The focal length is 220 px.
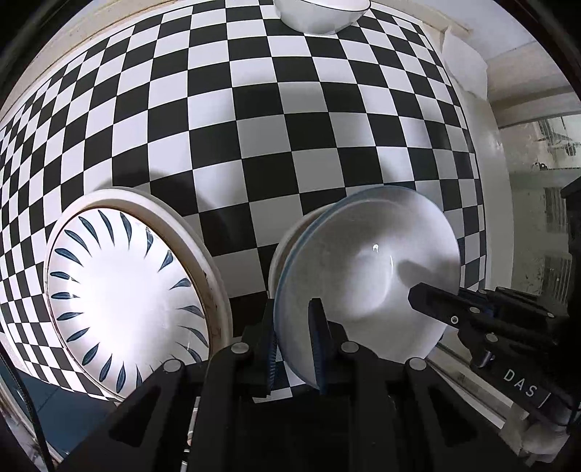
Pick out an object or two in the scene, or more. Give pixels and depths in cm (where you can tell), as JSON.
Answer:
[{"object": "plain white bowl", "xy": [320, 16]}, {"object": "black-and-white checkered tabletop", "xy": [275, 131], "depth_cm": 18.0}]

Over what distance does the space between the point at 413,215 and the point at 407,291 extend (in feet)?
0.195

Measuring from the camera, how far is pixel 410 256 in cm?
14.3

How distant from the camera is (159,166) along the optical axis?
0.164 metres

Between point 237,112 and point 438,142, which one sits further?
point 438,142

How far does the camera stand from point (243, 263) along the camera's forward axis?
0.618ft

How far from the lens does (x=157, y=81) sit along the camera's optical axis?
14.9 cm

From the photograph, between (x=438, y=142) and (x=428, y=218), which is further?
(x=438, y=142)

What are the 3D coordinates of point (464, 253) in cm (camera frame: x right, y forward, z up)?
(23.5, 23.9, -0.7)

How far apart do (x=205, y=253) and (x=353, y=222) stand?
102mm

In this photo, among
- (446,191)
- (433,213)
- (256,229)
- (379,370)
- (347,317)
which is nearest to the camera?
(379,370)

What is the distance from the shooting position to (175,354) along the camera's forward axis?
0.159 meters

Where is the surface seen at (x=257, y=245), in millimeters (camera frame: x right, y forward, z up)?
(-30, 189, 2)

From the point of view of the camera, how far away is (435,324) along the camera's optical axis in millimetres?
135

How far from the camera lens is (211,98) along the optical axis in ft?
0.540

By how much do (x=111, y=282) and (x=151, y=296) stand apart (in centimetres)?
4.6

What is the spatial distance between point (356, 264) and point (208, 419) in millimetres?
139

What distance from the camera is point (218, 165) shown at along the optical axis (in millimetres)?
175
